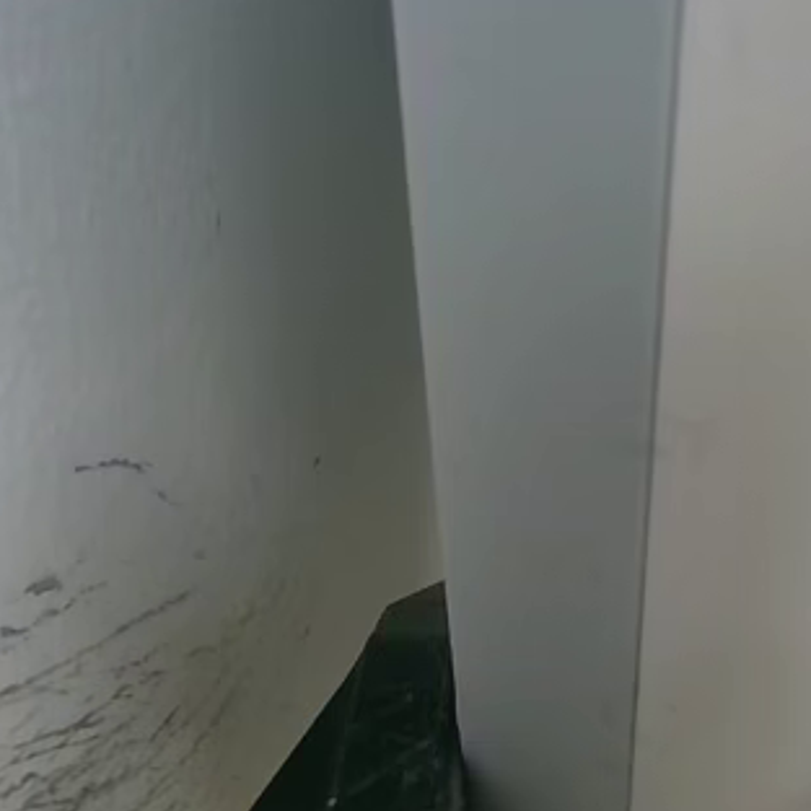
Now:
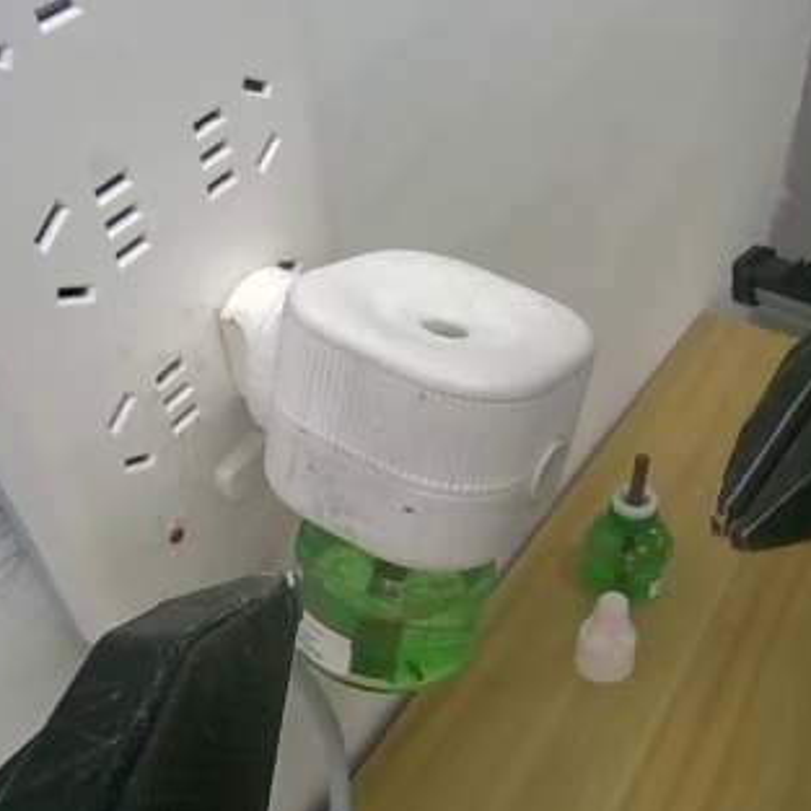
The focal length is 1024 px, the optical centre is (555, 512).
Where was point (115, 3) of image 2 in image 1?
out of view
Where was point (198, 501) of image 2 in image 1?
out of view
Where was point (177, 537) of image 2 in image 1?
out of view
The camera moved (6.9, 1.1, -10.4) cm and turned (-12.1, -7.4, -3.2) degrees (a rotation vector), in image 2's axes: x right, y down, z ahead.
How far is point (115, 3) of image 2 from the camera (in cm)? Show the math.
In image 1: out of view, so can't triangulate
Depth ≈ 16.2 cm
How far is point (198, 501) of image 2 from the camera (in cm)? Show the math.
In image 1: out of view, so can't triangulate
Depth ≈ 22.0 cm
